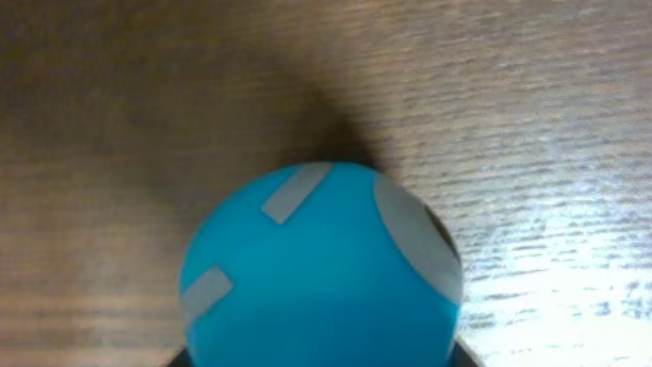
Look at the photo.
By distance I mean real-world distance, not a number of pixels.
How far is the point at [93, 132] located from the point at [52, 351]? Somewhere around 7.1 centimetres.
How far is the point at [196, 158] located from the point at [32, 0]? Somewhere around 5.1 centimetres.
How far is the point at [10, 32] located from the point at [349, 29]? Somewhere around 7.8 centimetres.
